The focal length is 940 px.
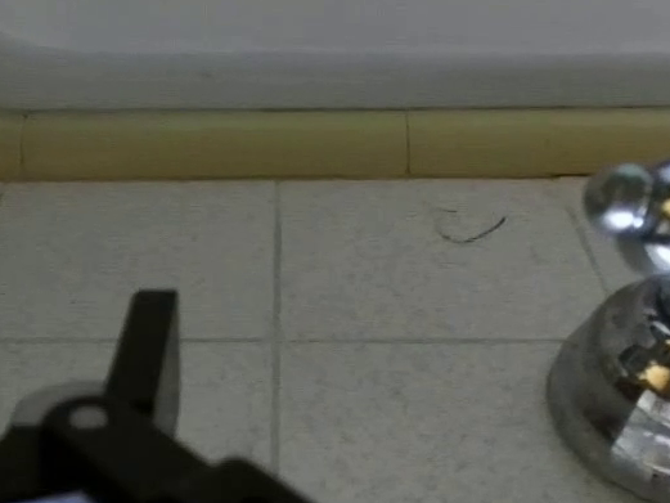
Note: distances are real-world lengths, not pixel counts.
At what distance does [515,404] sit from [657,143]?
0.152 m

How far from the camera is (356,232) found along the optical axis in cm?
34.4

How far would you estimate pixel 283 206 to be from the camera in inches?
14.03

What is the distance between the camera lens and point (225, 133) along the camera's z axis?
0.371 metres

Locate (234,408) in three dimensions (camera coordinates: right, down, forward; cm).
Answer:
(-2.9, 4.6, 27.4)

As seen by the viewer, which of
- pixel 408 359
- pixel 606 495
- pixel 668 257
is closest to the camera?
pixel 668 257

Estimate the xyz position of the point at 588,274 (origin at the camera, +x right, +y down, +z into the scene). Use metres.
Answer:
(0.085, 0.008, 0.330)

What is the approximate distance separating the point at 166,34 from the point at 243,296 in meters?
0.124

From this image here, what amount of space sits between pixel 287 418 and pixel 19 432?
0.158 metres

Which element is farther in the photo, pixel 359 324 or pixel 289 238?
pixel 289 238

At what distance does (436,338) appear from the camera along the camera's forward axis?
11.85 inches

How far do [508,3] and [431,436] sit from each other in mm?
199

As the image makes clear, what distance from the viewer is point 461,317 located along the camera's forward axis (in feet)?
1.014

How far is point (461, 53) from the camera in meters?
0.377

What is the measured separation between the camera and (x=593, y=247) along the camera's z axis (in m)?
0.342

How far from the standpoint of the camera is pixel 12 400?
273mm

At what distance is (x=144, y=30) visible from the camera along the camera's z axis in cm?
37.2

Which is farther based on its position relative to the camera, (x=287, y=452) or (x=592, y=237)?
(x=592, y=237)

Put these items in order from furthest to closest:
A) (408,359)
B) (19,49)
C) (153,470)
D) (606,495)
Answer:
(19,49), (408,359), (606,495), (153,470)

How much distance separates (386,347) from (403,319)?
0.014 m

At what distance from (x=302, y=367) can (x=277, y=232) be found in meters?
0.070

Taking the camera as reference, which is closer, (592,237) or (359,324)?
(359,324)

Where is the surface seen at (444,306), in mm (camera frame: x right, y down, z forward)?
(35, 18, 313)
